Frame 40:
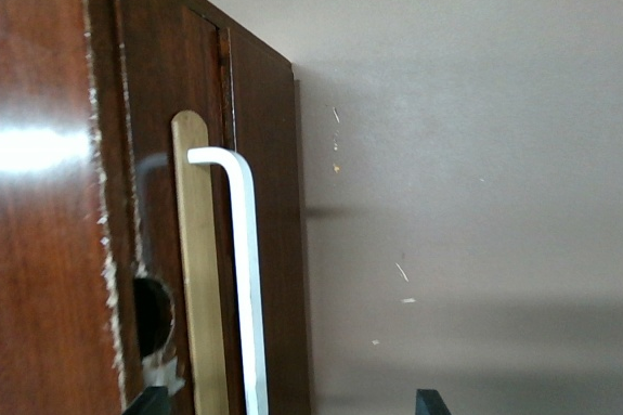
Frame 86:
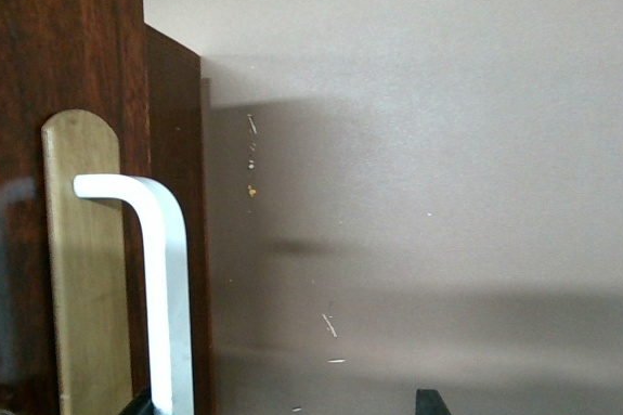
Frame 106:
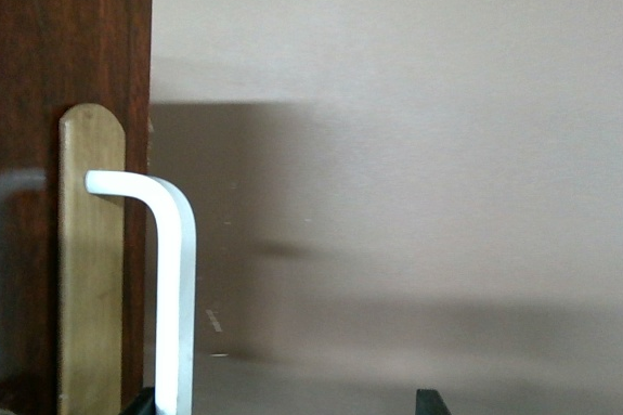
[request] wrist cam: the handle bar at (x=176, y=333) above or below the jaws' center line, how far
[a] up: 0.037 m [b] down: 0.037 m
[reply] [a] up: 0.037 m
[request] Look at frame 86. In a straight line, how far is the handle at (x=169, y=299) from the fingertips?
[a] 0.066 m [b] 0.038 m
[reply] [a] 0.066 m
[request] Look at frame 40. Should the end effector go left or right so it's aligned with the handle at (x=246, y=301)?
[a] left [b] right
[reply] [a] left
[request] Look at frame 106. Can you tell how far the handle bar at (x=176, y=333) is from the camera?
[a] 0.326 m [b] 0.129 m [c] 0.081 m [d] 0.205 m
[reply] [b] 0.129 m
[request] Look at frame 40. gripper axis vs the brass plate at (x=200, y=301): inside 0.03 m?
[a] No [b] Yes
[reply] [a] No
